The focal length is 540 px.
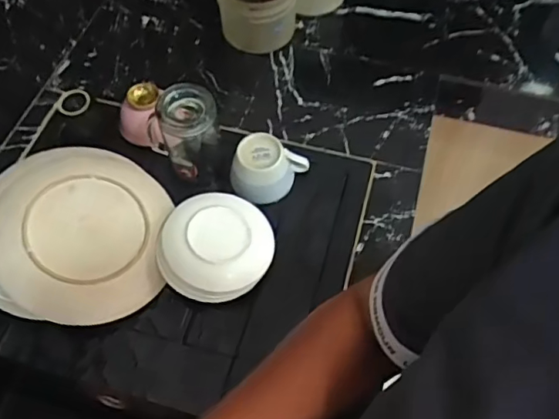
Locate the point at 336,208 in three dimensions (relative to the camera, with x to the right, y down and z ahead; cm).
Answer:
(7.9, -0.2, 75.2)

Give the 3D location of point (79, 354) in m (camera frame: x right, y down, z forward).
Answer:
(-0.241, 0.175, 0.654)

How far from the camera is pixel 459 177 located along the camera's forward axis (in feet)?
3.463

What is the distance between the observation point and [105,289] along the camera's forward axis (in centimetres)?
65.8

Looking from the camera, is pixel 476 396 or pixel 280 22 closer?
pixel 476 396

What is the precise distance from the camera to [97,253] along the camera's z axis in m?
0.660

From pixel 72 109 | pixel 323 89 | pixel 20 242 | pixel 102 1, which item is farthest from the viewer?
pixel 102 1

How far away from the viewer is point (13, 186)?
67.3 centimetres

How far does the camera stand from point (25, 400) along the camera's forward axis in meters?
0.742

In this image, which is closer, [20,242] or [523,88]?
[20,242]

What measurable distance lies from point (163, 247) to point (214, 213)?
77mm

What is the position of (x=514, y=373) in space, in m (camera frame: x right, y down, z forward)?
(0.109, 0.077, 0.253)

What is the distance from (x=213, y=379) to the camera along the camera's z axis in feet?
2.082

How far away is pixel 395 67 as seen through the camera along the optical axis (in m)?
0.859

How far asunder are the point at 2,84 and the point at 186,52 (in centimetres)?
30.0

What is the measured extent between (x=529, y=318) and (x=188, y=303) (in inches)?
19.13

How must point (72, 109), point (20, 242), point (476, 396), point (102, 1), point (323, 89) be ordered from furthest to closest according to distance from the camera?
point (102, 1) → point (323, 89) → point (72, 109) → point (20, 242) → point (476, 396)

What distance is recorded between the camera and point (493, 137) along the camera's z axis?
39.01 inches

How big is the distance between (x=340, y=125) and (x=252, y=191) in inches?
7.42

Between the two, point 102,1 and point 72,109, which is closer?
point 72,109

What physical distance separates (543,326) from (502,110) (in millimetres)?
725

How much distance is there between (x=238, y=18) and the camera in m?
0.834

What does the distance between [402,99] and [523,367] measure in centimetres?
73.7
